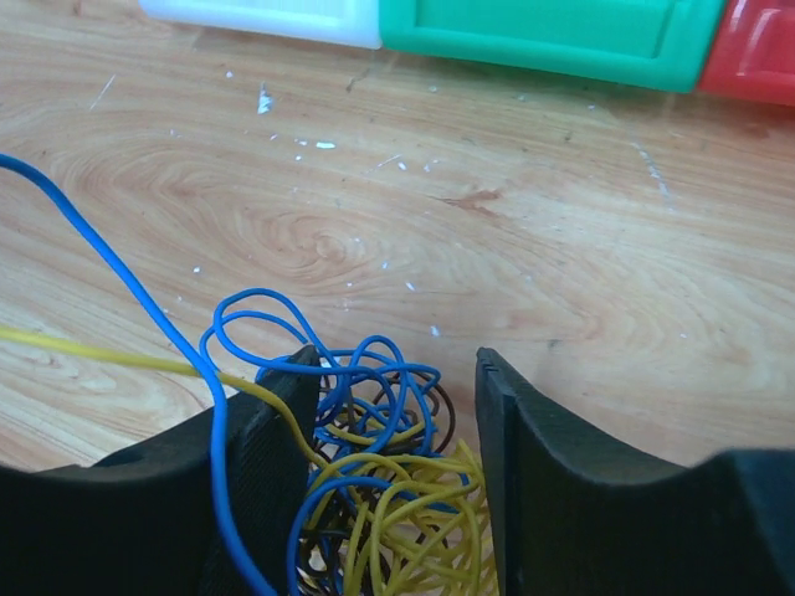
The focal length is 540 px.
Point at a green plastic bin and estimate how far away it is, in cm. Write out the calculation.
Pixel: (636, 42)
Opposite edges: (384, 45), (709, 45)
Span in the image = 709 - 384 = 325 px
Physical span ≈ 11.9 cm
Distance from the camera = focal length * physical span / span in the image = 540 * 11.9 / 325 = 19.8 cm
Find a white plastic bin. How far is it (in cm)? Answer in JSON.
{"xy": [343, 27], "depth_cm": 21.7}
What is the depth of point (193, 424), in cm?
9.3
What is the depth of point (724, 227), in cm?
19.8
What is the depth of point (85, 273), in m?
0.24
